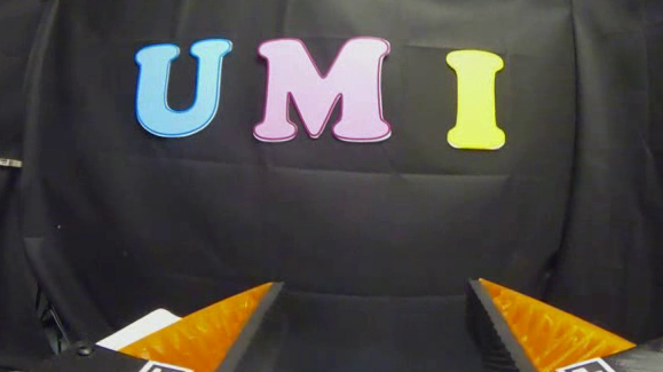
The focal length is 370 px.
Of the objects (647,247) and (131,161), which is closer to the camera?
(647,247)

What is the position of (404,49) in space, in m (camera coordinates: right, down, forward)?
(0.192, -0.419, 0.935)

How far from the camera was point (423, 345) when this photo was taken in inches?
37.34

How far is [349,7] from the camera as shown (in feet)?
3.148

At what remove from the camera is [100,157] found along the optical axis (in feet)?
3.352

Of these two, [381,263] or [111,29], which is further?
[111,29]

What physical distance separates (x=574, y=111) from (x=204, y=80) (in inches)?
41.75

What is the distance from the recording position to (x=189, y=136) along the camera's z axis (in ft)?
3.250

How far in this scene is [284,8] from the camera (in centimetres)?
98.0

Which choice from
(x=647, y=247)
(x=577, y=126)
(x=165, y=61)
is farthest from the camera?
(x=165, y=61)

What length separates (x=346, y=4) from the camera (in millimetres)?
961

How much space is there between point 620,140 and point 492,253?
48.3 cm

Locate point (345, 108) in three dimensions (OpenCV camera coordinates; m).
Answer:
(0.033, -0.227, 0.940)

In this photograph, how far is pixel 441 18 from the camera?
931 mm

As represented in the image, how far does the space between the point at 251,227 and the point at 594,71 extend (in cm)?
105.9

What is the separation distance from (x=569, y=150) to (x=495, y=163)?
23.6 cm

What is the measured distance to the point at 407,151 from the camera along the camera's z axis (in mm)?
922

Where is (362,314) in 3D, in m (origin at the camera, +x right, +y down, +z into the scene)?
(0.072, 0.396, 0.953)

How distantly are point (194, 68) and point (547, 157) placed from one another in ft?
3.416

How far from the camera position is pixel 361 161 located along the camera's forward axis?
93.3cm

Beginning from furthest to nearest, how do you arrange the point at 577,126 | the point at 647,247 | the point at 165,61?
the point at 165,61 → the point at 577,126 → the point at 647,247

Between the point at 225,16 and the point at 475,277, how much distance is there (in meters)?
1.119

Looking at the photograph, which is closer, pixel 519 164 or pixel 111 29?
pixel 519 164
